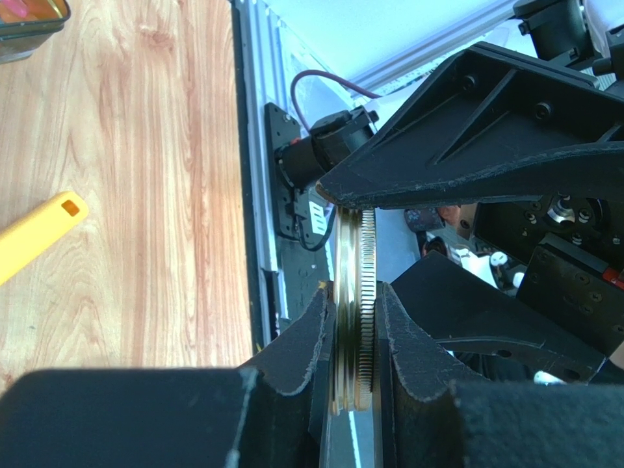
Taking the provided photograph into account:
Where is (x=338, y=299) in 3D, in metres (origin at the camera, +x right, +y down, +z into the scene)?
(0.008, 0.019, 0.122)

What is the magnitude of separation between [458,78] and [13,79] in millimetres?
327

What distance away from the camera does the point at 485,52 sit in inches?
5.78

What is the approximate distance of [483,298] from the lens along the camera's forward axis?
0.658ft

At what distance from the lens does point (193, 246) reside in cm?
41.8

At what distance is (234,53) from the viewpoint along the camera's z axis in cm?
58.0

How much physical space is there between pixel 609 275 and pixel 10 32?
364 millimetres

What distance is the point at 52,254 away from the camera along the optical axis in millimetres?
312

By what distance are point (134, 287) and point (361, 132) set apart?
28.8 centimetres

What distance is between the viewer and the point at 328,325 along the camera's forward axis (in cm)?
10.1

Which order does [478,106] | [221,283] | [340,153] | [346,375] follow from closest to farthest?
[346,375], [478,106], [221,283], [340,153]

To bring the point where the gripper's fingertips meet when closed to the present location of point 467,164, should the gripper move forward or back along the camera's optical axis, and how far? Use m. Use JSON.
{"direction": "back", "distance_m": 0.018}

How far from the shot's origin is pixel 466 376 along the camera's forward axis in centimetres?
7.6

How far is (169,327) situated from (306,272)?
21.3 centimetres

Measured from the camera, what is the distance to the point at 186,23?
1.691 feet

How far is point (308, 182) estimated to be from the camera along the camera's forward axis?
561 millimetres

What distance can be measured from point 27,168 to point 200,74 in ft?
0.81

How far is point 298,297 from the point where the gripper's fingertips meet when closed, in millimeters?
378

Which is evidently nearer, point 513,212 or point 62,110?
point 513,212

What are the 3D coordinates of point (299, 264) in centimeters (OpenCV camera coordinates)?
(-1.5, 3.9, 54.3)

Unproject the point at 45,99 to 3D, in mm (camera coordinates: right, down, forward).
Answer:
(-202, -102, 344)

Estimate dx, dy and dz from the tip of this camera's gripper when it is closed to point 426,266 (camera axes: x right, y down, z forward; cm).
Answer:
(4.6, -0.3, 7.3)

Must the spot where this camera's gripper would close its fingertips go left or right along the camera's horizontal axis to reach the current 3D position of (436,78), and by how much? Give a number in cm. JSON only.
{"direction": "right", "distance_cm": 2.9}

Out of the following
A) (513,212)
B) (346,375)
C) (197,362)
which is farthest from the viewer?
(197,362)

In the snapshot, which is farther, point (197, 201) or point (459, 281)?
point (197, 201)

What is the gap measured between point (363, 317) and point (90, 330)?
264mm

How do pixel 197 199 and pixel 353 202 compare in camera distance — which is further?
pixel 197 199
